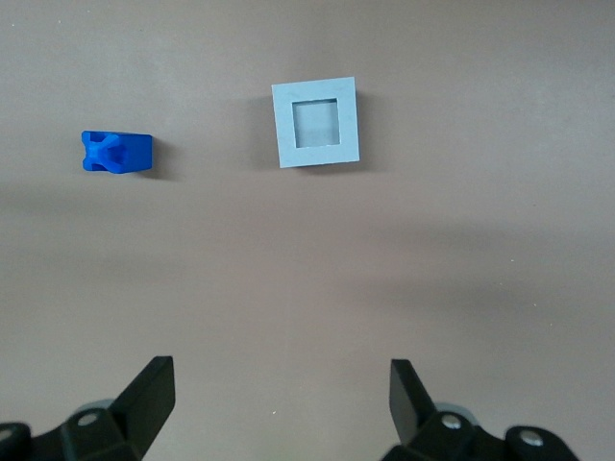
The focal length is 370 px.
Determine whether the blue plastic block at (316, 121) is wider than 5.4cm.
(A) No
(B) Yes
(B) Yes
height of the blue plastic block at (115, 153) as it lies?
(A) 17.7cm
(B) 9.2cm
(B) 9.2cm
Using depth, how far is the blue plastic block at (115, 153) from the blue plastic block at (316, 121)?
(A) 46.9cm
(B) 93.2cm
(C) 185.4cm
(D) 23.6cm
(D) 23.6cm
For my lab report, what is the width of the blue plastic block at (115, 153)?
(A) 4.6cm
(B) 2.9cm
(A) 4.6cm
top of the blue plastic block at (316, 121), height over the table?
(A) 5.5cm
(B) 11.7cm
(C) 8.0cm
(C) 8.0cm
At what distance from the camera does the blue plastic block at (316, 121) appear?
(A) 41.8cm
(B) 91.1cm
(A) 41.8cm
